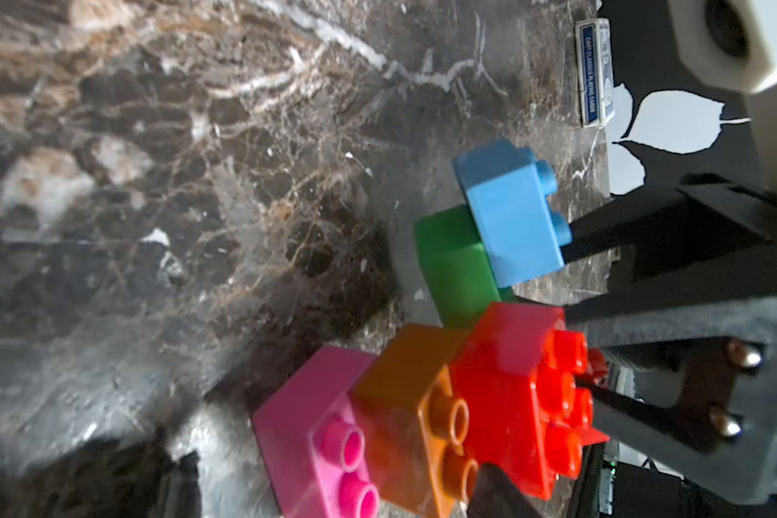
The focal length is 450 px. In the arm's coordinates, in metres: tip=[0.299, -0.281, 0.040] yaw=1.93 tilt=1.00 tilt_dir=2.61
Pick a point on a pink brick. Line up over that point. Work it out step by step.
Pink brick: at (307, 431)
Going straight down, the gripper lands at: (283, 467)
Gap right in the image ≈ 0.003 m
Gap up in the image ≈ 0.007 m
Image right, in the arm's axes = (cos(yaw), sin(yaw)) = (cos(1.93), sin(1.93)) = (-0.352, 0.936)
Image up, in the arm's axes = (-sin(yaw), cos(yaw)) = (-0.936, -0.352)
Move = gap right × image right + gap up × image up = 0.003 × (-0.352, 0.936) + 0.007 × (-0.936, -0.352) = (-0.008, 0.000) m
New position = tip + move = (0.299, -0.281) + (-0.008, 0.000) = (0.291, -0.281) m
Distance to move = √((-0.008)² + 0.000²) = 0.008 m
Lined up already (within 0.02 m)? 0.008 < 0.02, so yes
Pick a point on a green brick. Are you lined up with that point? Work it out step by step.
Green brick: at (451, 254)
Going straight down, the gripper lands at: (283, 467)
Gap right in the image ≈ 0.051 m
Gap up in the image ≈ 0.046 m
Image right, in the arm's axes = (cos(yaw), sin(yaw)) = (cos(1.93), sin(1.93)) = (-0.352, 0.936)
Image up, in the arm's axes = (-sin(yaw), cos(yaw)) = (-0.936, -0.352)
Move = gap right × image right + gap up × image up = 0.051 × (-0.352, 0.936) + 0.046 × (-0.936, -0.352) = (-0.061, 0.032) m
New position = tip + move = (0.299, -0.281) + (-0.061, 0.032) = (0.238, -0.249) m
Distance to move = √((-0.061)² + 0.032²) = 0.069 m
Lined up (within 0.02 m)? 0.069 ≥ 0.02, so no
